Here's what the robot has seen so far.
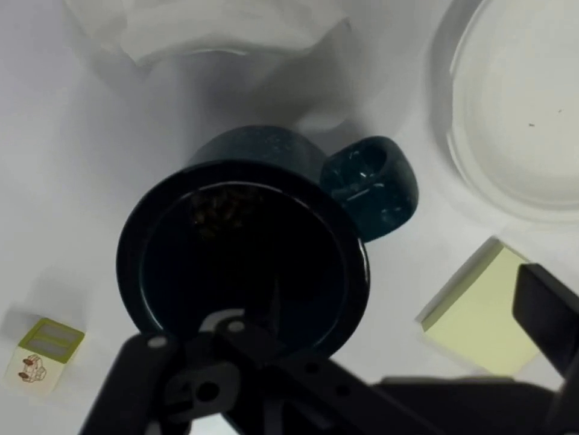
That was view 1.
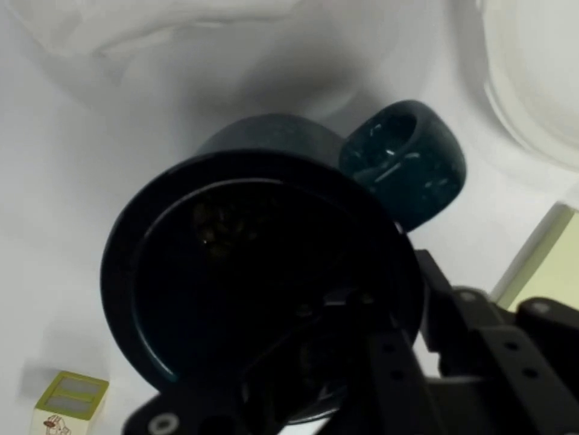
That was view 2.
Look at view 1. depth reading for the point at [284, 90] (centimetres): 23.6
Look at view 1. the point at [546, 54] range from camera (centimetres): 22.4
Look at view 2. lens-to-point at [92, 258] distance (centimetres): 23.9
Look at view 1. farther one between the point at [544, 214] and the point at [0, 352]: point at [0, 352]
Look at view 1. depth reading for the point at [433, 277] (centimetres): 28.1
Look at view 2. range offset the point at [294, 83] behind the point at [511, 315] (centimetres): 8.1
